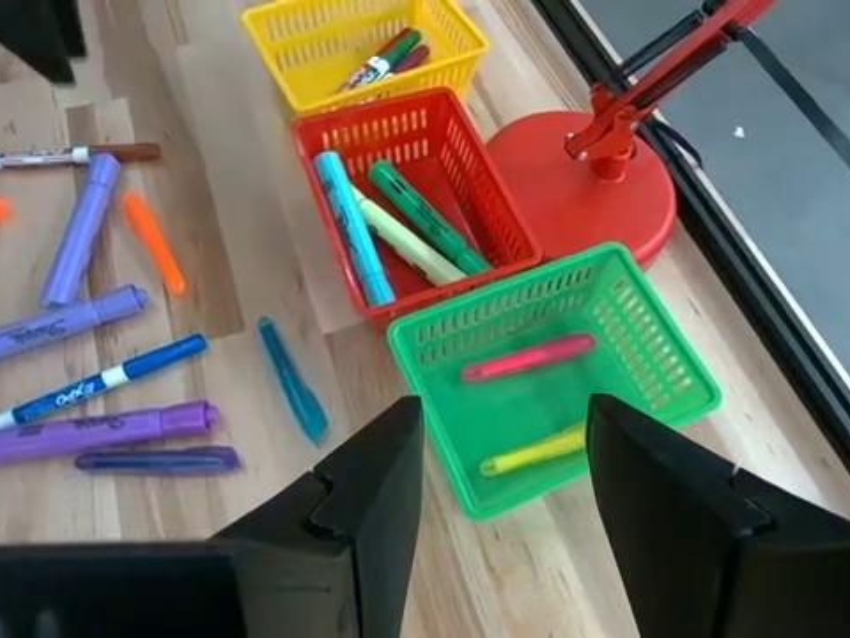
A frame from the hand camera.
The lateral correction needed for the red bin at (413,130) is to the left.
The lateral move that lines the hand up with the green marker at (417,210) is 3.9 centimeters left.
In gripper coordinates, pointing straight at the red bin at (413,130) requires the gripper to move up.
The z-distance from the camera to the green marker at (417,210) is 39.2 centimeters.
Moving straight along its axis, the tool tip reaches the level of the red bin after 33.3 centimeters.
